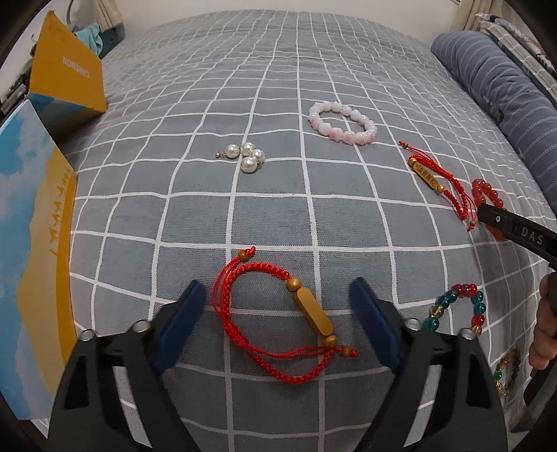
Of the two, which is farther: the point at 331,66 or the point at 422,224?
the point at 331,66

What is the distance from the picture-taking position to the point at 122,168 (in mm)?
153

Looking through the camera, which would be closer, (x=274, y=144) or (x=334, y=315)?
(x=334, y=315)

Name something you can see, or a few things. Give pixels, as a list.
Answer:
- orange box (75, 74)

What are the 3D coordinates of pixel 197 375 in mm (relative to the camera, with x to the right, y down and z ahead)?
(-42, 78, 88)

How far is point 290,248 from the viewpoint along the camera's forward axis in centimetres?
12.1

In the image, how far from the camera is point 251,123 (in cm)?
18.4

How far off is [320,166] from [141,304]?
0.501 ft

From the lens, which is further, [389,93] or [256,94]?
[389,93]

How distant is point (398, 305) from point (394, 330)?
4.9 centimetres

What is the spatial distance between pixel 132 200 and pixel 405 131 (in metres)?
0.280

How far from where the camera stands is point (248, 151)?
16.0 cm

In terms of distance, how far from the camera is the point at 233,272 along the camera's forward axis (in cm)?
11.1

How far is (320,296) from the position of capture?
0.358 feet

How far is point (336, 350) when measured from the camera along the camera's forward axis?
0.310 feet

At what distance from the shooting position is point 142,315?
3.92 inches

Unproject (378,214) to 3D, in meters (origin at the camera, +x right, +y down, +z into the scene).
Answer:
(0.068, -0.009, 0.132)

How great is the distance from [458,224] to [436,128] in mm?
174
